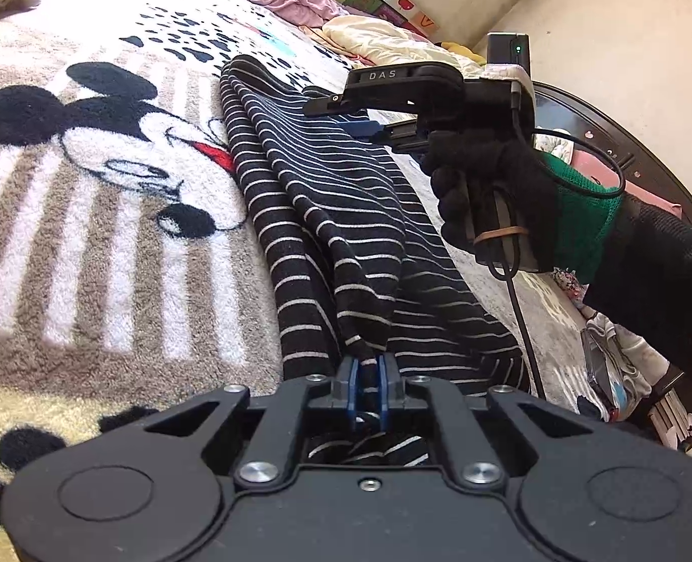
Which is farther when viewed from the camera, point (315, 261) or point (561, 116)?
point (561, 116)

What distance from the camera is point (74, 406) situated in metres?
0.09

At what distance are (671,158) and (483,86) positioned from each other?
1447mm

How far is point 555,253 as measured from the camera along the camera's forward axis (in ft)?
0.73

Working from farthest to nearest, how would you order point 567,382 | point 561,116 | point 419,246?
point 561,116 → point 567,382 → point 419,246

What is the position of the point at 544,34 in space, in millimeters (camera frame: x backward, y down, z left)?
(-1467, -1316, -1031)

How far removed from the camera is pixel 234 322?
0.500ft

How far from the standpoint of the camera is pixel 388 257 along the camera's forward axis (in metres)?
0.22

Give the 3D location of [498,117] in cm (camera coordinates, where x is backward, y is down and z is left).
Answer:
(-22.3, -11.2, -10.2)

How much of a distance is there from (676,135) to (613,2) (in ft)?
2.83

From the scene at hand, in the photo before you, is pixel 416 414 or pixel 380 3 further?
pixel 380 3

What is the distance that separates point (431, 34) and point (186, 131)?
78.19 inches

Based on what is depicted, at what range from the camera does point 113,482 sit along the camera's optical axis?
51mm

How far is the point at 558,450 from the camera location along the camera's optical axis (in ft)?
0.20

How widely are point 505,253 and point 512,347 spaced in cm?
6.7

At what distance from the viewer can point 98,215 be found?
13.6 cm

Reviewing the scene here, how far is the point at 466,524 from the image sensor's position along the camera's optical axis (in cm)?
4.7

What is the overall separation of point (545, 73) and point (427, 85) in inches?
70.16

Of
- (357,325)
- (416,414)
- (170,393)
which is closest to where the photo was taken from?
(416,414)

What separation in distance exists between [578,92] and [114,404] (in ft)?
6.24

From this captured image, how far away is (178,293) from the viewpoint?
5.59 inches

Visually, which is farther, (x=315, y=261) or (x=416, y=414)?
(x=315, y=261)

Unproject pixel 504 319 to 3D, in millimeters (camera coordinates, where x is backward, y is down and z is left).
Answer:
(-358, 40, -161)
